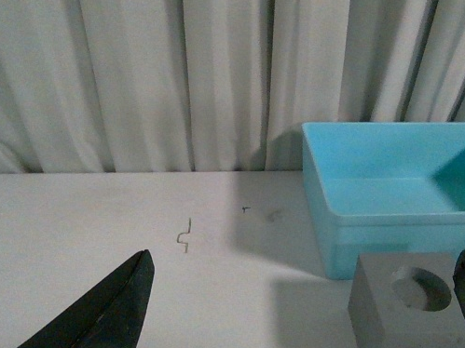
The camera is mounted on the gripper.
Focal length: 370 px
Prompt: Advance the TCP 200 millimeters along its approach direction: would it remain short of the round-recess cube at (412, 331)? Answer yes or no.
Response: No

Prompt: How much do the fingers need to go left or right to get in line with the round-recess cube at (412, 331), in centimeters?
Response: 10.7 right

